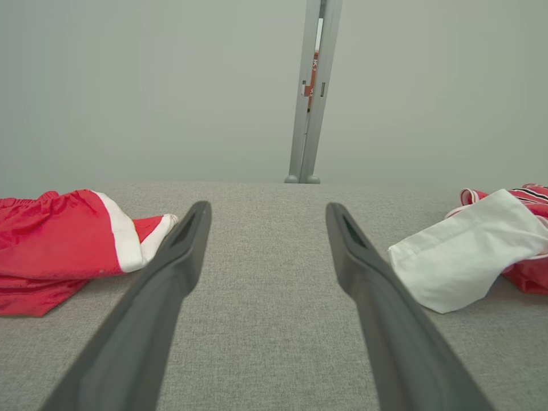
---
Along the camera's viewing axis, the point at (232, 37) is 61.3 cm out.
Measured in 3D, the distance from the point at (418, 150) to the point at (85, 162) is 92.3 cm.
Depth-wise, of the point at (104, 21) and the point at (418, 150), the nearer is the point at (104, 21).
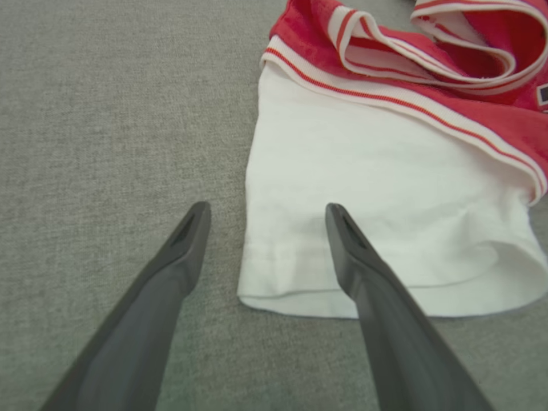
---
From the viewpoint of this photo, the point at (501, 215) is 11.7 cm away.
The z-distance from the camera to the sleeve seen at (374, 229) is 11.8 cm.
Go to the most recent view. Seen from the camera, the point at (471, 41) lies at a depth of 14.9 cm.
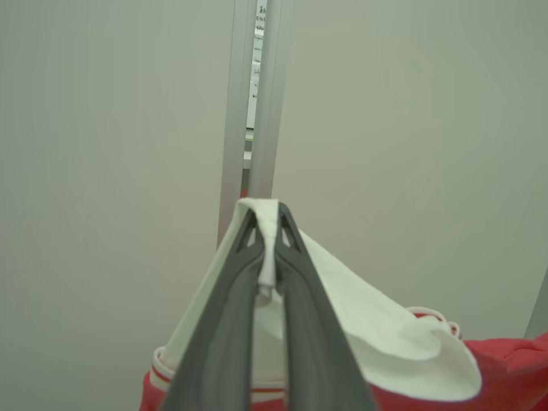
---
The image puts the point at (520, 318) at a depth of 74.9 cm.
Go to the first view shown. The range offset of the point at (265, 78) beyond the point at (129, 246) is 41.1 cm.
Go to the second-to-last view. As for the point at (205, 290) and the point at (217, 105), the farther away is the point at (217, 105).
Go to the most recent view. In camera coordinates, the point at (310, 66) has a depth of 41.3 cm.
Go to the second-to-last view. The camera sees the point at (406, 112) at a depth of 13.8 cm.
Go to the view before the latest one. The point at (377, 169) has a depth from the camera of 13.1 cm.
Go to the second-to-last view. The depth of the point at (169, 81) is 14.2 cm.
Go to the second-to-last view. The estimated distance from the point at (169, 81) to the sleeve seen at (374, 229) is 12.6 cm.
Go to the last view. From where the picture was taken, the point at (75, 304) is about 36.0 cm away.
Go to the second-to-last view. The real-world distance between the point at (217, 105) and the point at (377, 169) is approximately 8.4 cm.
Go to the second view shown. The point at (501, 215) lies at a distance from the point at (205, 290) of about 12.2 cm.
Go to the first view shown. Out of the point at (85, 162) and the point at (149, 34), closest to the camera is the point at (149, 34).
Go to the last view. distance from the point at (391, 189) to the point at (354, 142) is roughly 11.7 cm
